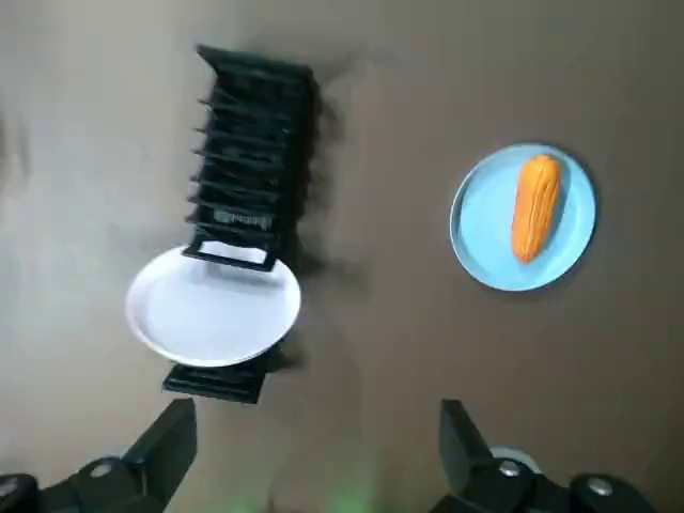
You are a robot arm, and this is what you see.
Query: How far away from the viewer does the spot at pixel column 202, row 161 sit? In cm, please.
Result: 47.1
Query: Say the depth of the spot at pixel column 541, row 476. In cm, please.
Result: 9.8
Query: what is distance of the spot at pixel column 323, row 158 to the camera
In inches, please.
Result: 20.5
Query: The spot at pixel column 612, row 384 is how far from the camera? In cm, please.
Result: 59.6
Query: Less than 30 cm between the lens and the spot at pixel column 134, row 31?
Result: no
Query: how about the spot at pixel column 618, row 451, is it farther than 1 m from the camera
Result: no
